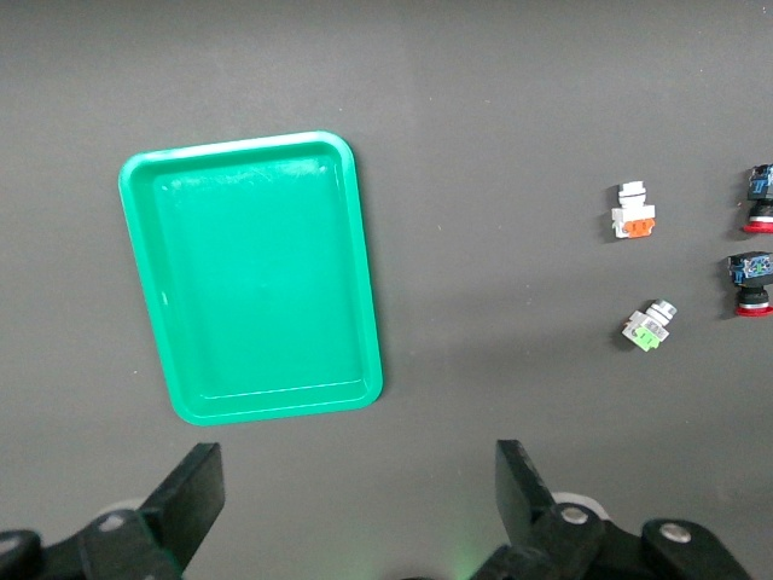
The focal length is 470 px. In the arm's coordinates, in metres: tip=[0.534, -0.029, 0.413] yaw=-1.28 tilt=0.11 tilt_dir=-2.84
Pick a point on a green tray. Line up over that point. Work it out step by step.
Green tray: at (254, 277)
Going straight down, the gripper lands at: (381, 279)
Gap right in the picture: about -0.155 m
Gap up in the picture: about 0.006 m
Picture right, in the arm's axes = (cos(yaw), sin(yaw)) = (cos(-1.28), sin(-1.28)) = (0.287, -0.958)
Picture up, in the arm's axes = (-sin(yaw), cos(yaw)) = (0.958, 0.287)
Move = gap right * picture right + gap up * picture up = -0.155 * (0.287, -0.958) + 0.006 * (0.958, 0.287) = (-0.039, 0.150) m
Goal = tip + move = (0.534, -0.029) + (-0.039, 0.150) = (0.495, 0.121) m
Length of the move = sqrt((-0.039)^2 + 0.150^2) = 0.155 m
Lined up before moving (within 0.02 m)? 0.155 >= 0.02, so no
